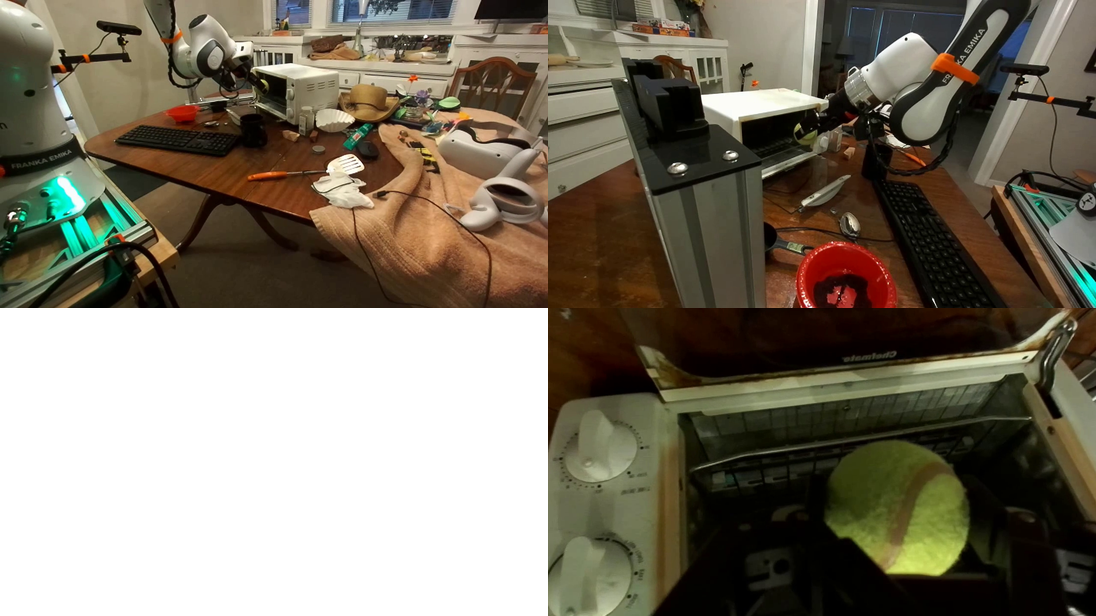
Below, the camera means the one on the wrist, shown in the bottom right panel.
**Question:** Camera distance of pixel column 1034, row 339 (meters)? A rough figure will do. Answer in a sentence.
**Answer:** Pixel column 1034, row 339 is at a depth of 0.26 m.

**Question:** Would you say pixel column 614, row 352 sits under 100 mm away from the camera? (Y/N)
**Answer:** N

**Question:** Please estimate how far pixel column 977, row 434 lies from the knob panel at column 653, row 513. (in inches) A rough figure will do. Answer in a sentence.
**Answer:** The distance separating pixel column 977, row 434 and the knob panel at column 653, row 513 is roughly 11 in.

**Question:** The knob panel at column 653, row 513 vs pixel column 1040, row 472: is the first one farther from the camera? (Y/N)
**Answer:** N

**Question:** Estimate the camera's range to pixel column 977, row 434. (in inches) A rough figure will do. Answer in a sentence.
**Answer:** Seen from the camera, pixel column 977, row 434 lies at a depth of 13 in.

